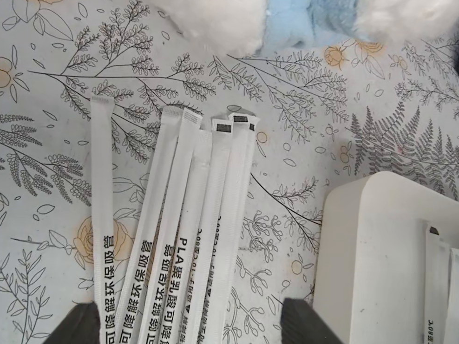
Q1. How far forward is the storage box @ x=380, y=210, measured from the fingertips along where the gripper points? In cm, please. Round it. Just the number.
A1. 14

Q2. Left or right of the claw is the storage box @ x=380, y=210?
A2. right

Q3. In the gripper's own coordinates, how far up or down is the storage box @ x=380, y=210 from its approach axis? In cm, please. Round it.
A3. 8 down

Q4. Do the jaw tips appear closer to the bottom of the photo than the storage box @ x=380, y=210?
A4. yes

